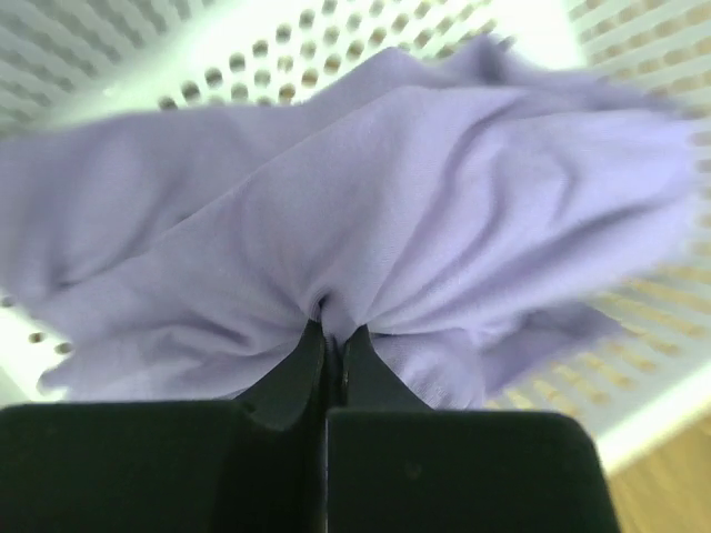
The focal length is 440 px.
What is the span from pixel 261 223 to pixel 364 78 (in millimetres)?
71

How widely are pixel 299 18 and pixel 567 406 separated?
197 mm

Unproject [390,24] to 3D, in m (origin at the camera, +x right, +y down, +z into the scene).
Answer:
(0.014, -0.106, 0.186)

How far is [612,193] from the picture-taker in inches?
6.05

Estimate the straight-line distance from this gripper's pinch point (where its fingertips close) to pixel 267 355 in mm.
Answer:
30

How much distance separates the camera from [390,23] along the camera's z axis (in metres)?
0.19

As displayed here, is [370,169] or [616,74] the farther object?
[616,74]

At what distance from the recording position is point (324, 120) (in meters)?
0.17

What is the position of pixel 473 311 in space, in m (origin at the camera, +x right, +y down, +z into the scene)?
(0.041, 0.014, 0.153)

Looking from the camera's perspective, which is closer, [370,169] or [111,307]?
[370,169]

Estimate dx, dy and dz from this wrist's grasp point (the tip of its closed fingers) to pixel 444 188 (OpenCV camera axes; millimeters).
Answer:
(36, -47, 0)

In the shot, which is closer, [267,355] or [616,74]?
[267,355]

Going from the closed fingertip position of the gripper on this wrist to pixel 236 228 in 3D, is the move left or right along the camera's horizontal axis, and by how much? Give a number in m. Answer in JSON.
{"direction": "left", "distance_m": 0.037}

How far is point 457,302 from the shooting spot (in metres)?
0.15

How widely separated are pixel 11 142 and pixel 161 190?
54 millimetres

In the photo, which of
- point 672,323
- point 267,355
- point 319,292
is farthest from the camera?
point 672,323

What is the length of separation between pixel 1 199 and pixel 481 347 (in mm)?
197

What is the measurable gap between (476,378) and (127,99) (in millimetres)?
180

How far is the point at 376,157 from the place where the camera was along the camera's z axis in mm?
143

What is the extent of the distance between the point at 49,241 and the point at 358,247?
0.12 metres

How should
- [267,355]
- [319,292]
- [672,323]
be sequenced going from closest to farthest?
[319,292] → [267,355] → [672,323]

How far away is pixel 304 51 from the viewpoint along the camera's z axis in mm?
186

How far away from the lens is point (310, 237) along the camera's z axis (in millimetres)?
146

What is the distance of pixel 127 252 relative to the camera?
169mm

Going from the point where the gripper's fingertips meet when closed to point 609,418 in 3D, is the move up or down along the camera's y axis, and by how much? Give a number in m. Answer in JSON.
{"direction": "down", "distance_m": 0.037}

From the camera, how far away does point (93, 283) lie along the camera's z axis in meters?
0.17

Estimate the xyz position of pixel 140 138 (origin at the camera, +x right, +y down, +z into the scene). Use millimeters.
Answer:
(-85, -52, 168)
